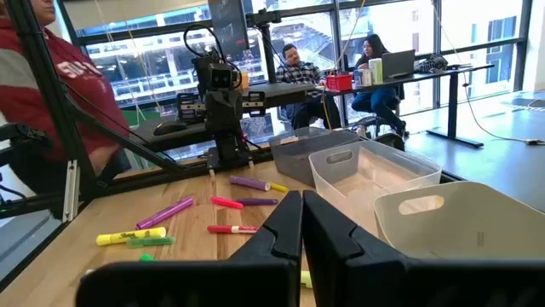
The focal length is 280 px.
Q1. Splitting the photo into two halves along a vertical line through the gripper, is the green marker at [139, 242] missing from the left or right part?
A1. right

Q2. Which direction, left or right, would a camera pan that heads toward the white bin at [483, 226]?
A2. right

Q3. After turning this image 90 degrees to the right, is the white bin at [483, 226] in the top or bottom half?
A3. bottom

